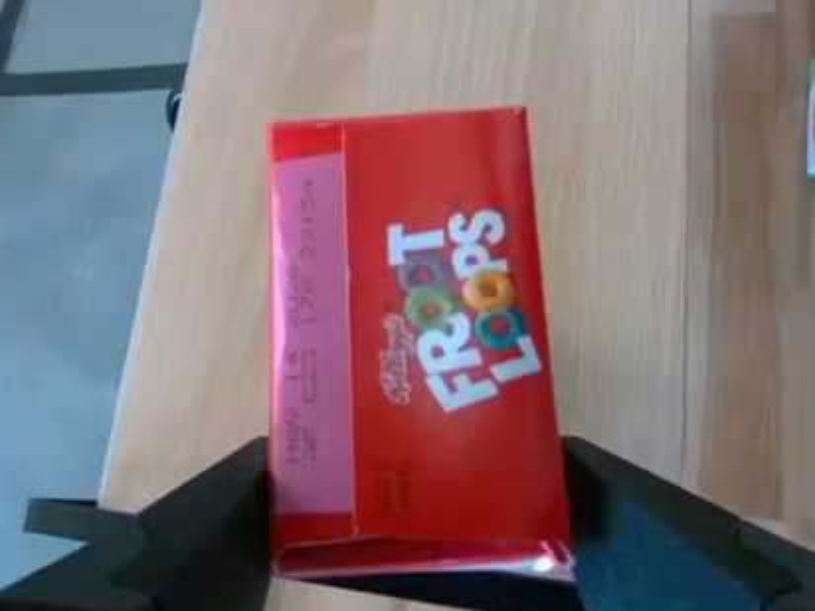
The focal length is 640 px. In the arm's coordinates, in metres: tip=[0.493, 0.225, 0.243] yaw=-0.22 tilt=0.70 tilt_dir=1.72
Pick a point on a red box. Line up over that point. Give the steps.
Red box: pixel (418, 483)
Where the gripper would land: (428, 468)
Gap right in the picture ≈ 0.002 m
Gap up in the picture ≈ -0.005 m
Picture right, in the arm's axes = (cos(yaw), sin(yaw)) = (cos(-0.22), sin(-0.22)) = (0.976, -0.218)
Picture up, in the arm's axes = (-sin(yaw), cos(yaw)) = (0.218, 0.976)
Move = gap right × picture right + gap up × picture up = 0.002 × (0.976, -0.218) + (-0.005) × (0.218, 0.976) = (0.001, -0.005) m
Target = tip + move = (0.493, 0.225) + (0.001, -0.005) = (0.494, 0.220) m
Length of the move = √(0.001² + (-0.005)²) = 0.005 m
Lined up before moving (within 0.02 m)? 0.005 < 0.02, so yes
